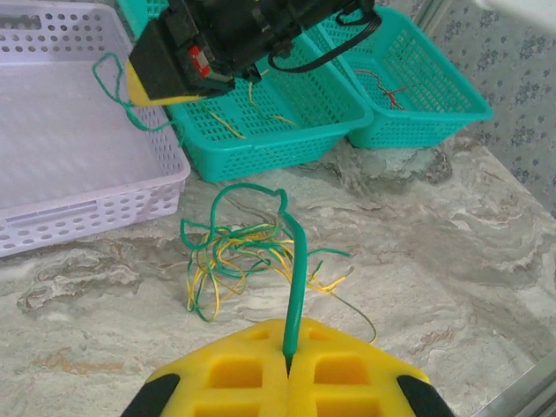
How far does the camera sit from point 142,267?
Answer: Looks like 36.6 cm.
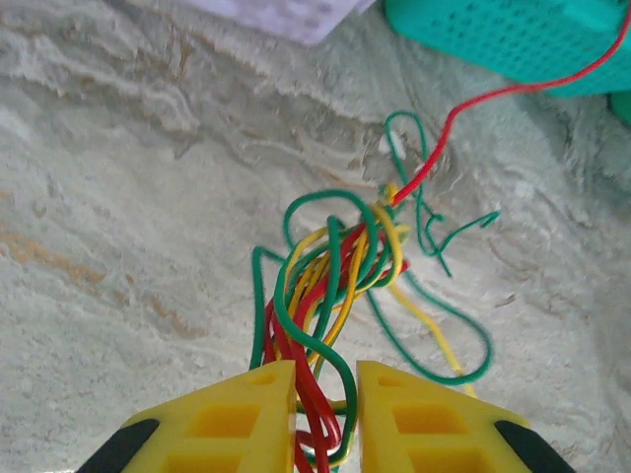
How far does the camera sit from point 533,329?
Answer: Looks like 30.1 cm.
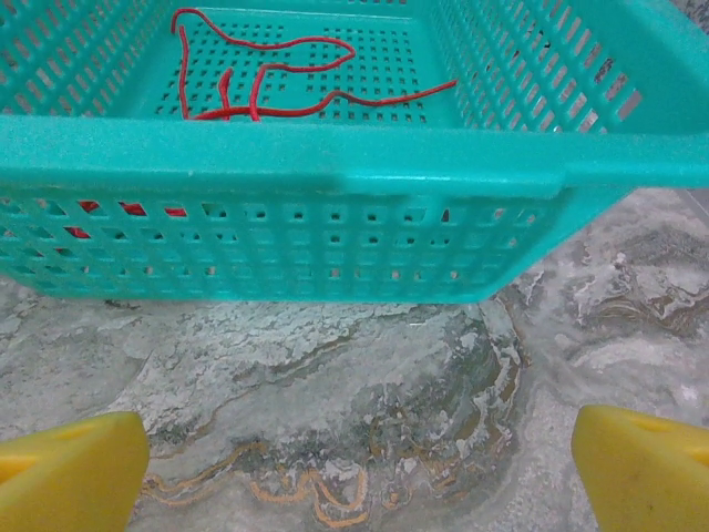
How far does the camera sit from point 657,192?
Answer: Looks like 24.7 cm.
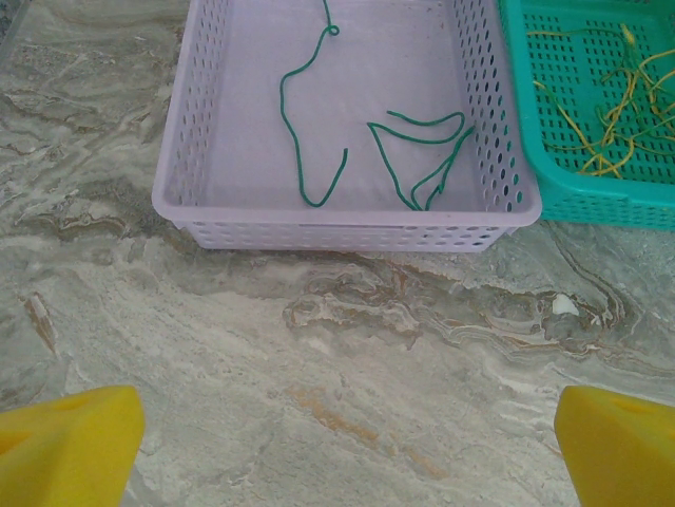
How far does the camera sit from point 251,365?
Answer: Looks like 30.3 cm.
